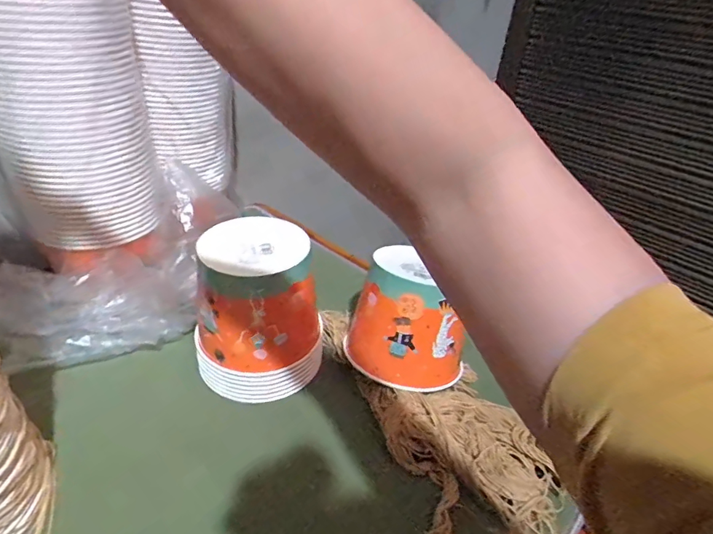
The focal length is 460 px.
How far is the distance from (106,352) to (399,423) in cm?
39.2

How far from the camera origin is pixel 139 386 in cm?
57.4

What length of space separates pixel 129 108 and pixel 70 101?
0.06 m

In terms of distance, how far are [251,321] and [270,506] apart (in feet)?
0.62

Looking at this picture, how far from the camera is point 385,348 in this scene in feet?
1.81

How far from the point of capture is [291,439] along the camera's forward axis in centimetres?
53.3

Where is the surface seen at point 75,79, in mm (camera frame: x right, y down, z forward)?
(-324, -217, 535)

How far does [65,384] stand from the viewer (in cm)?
56.2

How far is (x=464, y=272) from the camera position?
0.20 meters

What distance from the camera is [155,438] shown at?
1.700 ft

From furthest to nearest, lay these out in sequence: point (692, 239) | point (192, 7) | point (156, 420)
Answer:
point (156, 420), point (692, 239), point (192, 7)

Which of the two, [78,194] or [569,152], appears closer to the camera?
[569,152]

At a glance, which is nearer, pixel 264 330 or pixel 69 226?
pixel 264 330

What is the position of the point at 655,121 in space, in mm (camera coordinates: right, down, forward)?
(150, -73, 232)

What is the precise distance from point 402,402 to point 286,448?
14.4cm

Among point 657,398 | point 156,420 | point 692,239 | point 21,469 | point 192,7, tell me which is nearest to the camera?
point 657,398

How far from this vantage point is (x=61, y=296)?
0.57 metres

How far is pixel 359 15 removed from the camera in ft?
0.54

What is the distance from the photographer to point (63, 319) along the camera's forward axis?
574 mm

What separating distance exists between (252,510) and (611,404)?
415 millimetres

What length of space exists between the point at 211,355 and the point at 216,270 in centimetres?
12.2

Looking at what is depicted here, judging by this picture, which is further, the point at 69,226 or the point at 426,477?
the point at 69,226

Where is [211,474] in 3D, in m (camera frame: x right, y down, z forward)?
(-0.161, 0.231, 0.513)
